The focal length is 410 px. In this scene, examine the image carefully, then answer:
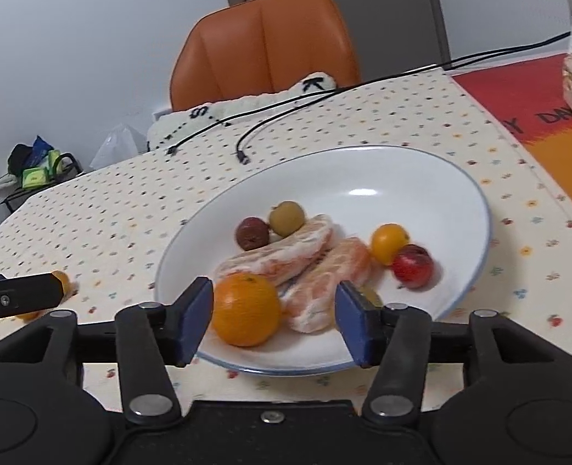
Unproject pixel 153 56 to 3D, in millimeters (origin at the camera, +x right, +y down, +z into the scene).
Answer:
(-583, -767, 1623)

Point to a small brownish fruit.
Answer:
[370, 295]

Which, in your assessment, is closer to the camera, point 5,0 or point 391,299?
point 391,299

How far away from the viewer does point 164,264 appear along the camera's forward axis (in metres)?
0.261

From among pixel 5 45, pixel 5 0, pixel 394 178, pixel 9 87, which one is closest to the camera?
pixel 394 178

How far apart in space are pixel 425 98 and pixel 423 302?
0.332 m

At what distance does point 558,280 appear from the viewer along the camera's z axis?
19.3 centimetres

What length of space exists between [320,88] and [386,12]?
3.459 ft

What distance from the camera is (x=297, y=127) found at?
0.496 meters

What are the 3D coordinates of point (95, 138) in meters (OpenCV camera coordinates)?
(-0.938, -0.448, 1.829)

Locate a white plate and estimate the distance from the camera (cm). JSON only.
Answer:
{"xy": [452, 167], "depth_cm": 24.9}

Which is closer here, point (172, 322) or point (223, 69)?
point (172, 322)

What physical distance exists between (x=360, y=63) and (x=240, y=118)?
1.261 m

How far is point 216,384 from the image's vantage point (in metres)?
0.218

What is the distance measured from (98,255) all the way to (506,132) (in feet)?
1.345

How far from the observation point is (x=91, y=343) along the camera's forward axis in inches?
3.35

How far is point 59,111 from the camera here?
173.8cm

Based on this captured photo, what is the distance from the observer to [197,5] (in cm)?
150.7

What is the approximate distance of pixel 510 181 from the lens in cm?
27.5
